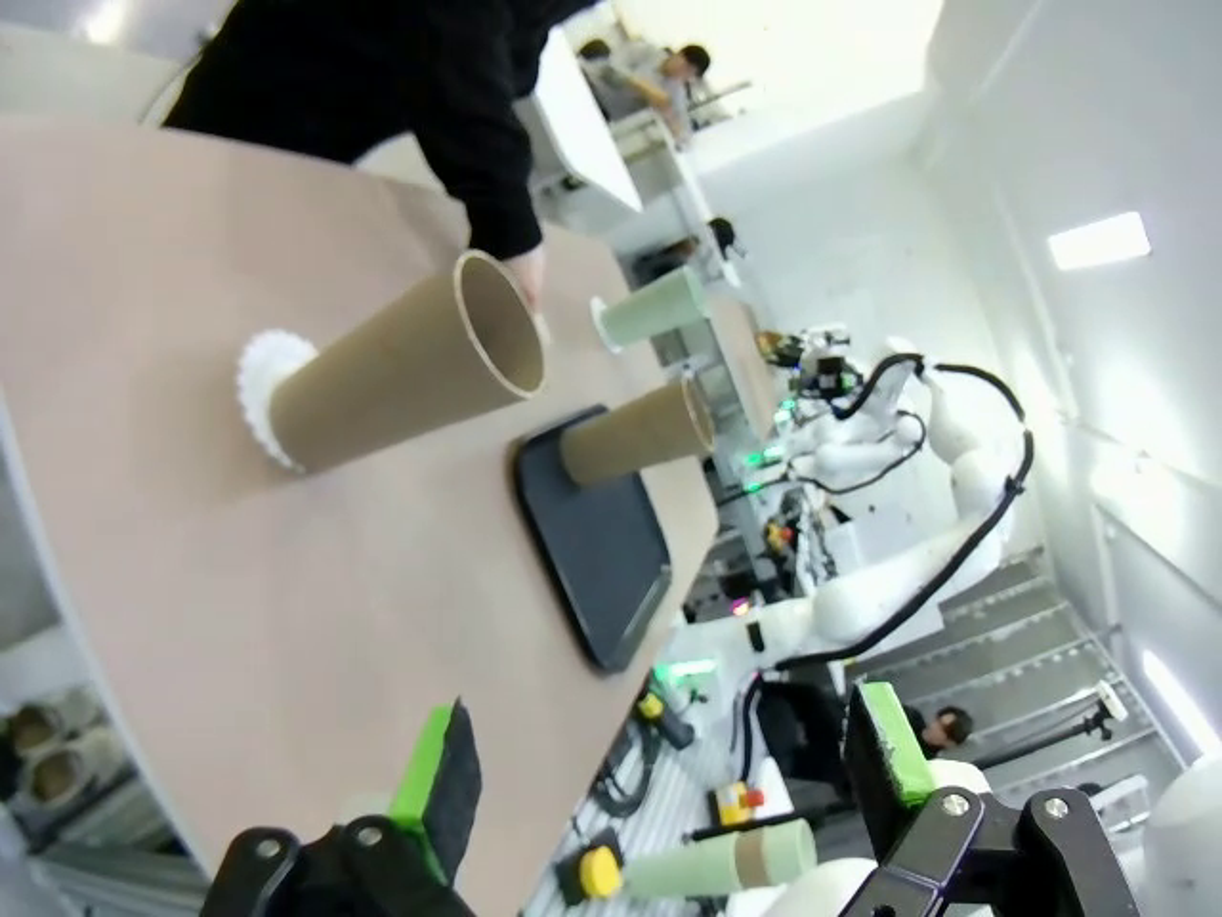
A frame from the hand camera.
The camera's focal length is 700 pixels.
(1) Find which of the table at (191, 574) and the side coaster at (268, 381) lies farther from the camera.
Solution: side coaster
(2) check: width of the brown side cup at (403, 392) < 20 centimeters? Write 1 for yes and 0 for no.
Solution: 1
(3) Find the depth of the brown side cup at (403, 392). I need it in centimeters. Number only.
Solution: 35.5
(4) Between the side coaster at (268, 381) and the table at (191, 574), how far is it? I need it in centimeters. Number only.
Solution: 14.3
